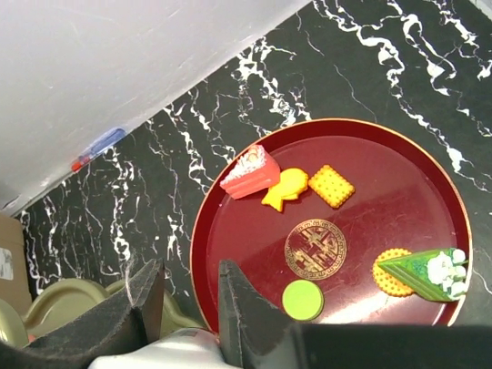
> Going by the picture, should the square cracker be shifted left or right to make it more off-centre?
right
> If a hook dragged the round biscuit horizontally until it lined up with the picture's centre, would it move left or right?
left
> If a laser pointer held at the square cracker put its dot on the green cake slice at column 425, row 271, in which direction across the image was it shining, right or left?
right
> If we keep only the pixel columns to the left of the round biscuit's center, is the green disc's center kept?
yes
> To crop away whatever lies beyond the pink cake slice at column 250, row 174, on the side opposite the green cake slice at column 425, row 271, which edge of the image would you trim, left or right?
left
